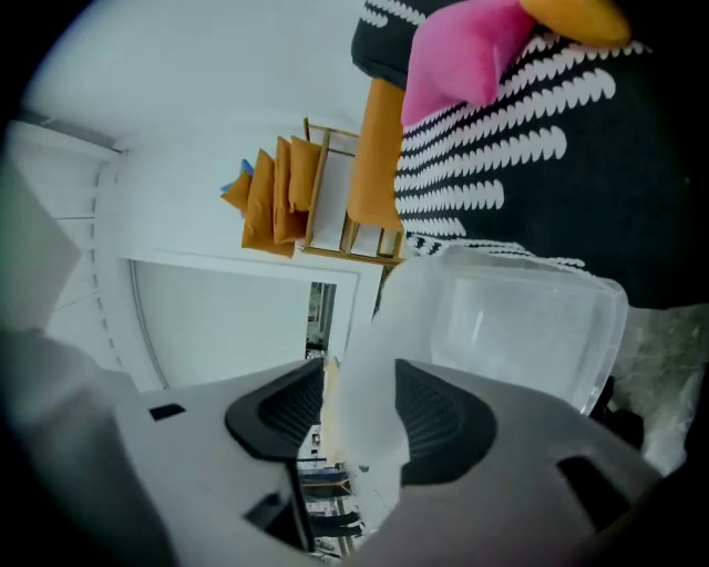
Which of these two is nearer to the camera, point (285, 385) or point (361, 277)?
point (285, 385)

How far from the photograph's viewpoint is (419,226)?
435mm

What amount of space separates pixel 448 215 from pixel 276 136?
3.870 feet

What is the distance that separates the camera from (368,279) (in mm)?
1283

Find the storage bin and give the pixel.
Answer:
[522,322]

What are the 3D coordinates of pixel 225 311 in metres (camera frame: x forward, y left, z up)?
(1.249, 1.168, -0.281)

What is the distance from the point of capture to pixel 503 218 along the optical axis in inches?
8.01

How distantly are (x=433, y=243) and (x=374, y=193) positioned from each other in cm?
25.3

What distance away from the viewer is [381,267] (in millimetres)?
1274

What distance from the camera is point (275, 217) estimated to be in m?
0.747

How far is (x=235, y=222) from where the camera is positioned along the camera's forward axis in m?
0.963

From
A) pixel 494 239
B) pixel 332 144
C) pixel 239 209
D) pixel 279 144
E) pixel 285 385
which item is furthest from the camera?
pixel 332 144

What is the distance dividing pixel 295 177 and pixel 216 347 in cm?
170.9

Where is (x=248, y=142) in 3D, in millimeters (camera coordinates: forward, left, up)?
(792, 709, 907)

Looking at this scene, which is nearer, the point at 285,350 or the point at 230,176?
the point at 230,176

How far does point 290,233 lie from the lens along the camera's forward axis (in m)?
0.813

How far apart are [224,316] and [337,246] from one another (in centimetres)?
120.1

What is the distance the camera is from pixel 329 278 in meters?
1.225
